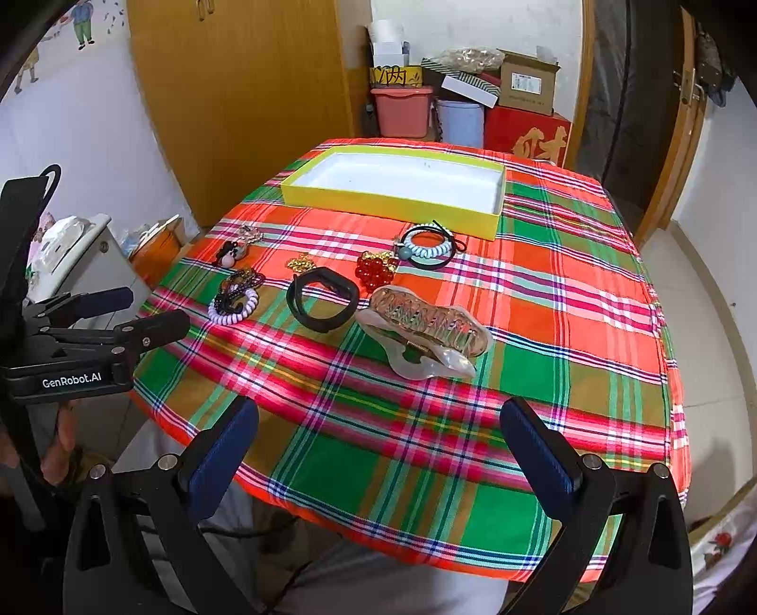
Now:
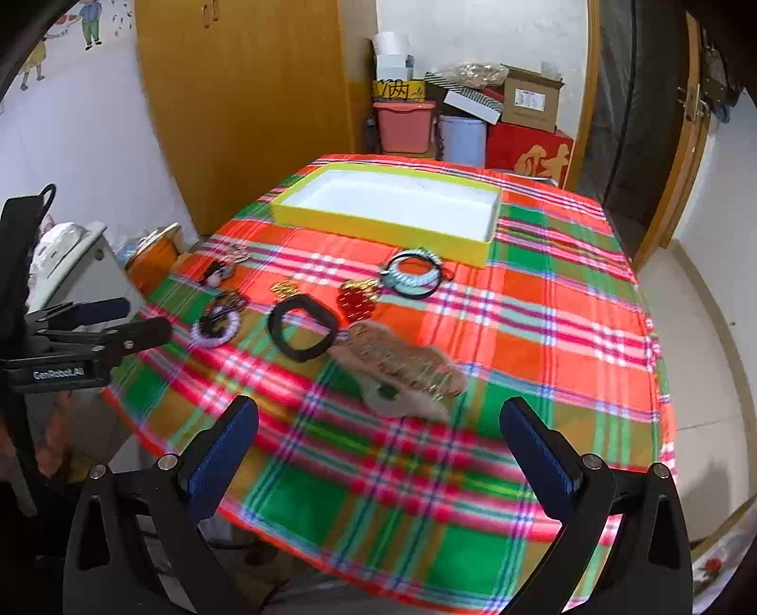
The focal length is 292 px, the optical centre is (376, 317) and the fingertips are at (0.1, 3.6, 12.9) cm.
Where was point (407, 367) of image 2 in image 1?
[433, 326]
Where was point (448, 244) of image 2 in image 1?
[459, 218]
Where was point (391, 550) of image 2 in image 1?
[425, 513]
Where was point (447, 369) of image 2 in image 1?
[471, 329]
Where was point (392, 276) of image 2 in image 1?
[408, 248]
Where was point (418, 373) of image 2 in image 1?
[444, 334]
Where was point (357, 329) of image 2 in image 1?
[382, 294]
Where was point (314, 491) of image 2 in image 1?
[345, 458]
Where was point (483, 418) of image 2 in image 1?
[504, 377]
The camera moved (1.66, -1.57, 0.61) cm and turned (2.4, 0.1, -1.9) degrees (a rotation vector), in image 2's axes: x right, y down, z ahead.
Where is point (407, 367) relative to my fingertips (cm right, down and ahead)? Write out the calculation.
Match in image 1: (433, 326)
Lens distortion: small
Without the rotation = (433, 326) rotated by (-2.4, -0.1, 1.9) degrees = (432, 340)
Shift in y = 340 - 367 = -27 px
Pixels from centre = 340 - 317 = 23 px
Depth = (focal length * move down - pixels from centre * move ahead) / shift = (292 * (-1.57) - 23 * 0.61) / (-27) = (-458.44 - 14.03) / (-27) = -472.47 / (-27) = 17.5 cm
Right of the camera = (x - centre x) * depth / focal length = (407 - 376) * 17.5 / 292 = 1.9 cm
Down from the camera = (y - centre y) * depth / focal length = (367 - 317) * 17.5 / 292 = 3.0 cm
From the fingertips = (right, down, depth) - fingertips = (1.9, 3.0, 17.5) - (0.1, 3.6, 12.9) = (1.8, -0.6, 4.6) cm
Would closing now pinch that exact spot? no
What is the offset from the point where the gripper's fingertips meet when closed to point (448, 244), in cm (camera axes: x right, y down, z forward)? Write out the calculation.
Match in image 1: (459, 218)
Lens distortion: too large to triangulate
Estimated depth ~ 28.5 cm
Right of the camera ~ 7.3 cm
Down from the camera ~ -7.4 cm
From the fingertips = (right, down, depth) - fingertips = (7.3, -7.4, 28.5) - (0.1, 3.6, 12.9) = (7.2, -11.0, 15.6) cm
Would closing now pinch that exact spot? no
